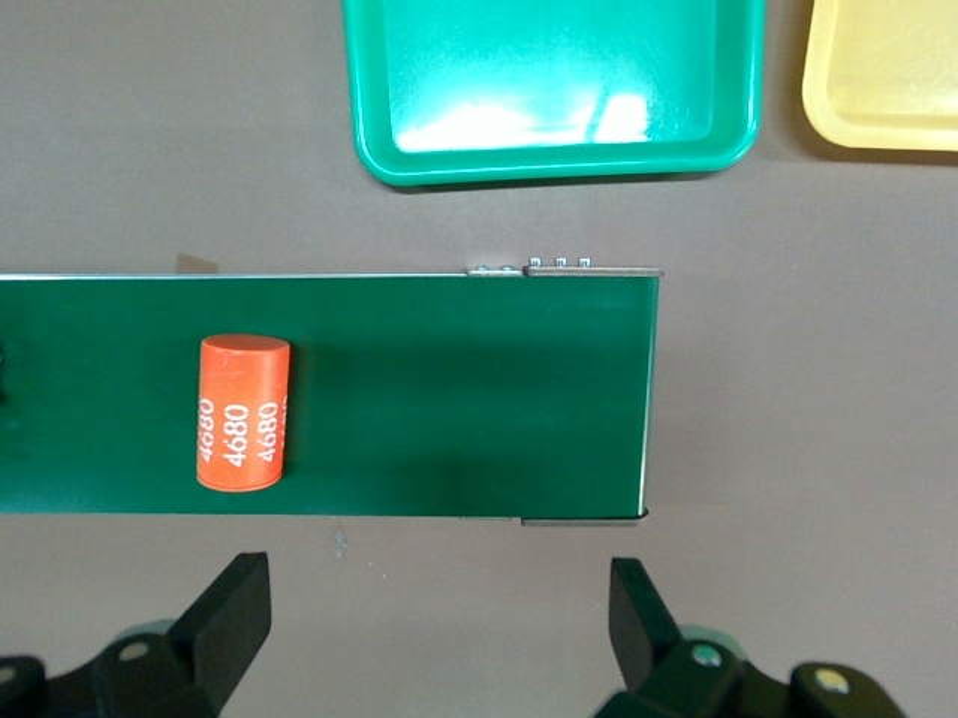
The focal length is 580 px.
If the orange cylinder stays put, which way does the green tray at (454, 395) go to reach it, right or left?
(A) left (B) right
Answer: A
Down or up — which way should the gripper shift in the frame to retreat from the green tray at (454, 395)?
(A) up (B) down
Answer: B
